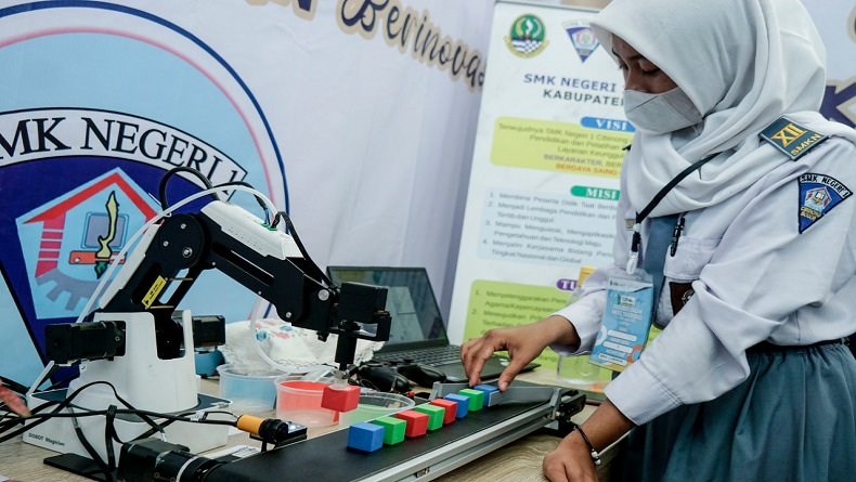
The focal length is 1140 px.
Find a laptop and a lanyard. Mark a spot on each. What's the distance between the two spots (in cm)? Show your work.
Laptop: at (416, 321), depth ≈ 193.5 cm
Lanyard: at (653, 205), depth ≈ 148.8 cm
Difference across the image ≈ 36.4 cm
Depth difference = 193.5 - 148.8 = 44.7 cm
Distance = √(difference across the image² + depth difference²) = √(36.4² + 44.7²) = 57.6 cm
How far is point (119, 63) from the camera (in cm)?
150.5
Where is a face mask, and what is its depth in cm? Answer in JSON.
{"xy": [660, 111], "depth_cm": 150.1}
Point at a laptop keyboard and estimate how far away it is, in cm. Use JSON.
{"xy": [424, 355], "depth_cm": 180.0}
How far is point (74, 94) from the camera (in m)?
1.45
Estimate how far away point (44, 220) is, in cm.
143.8
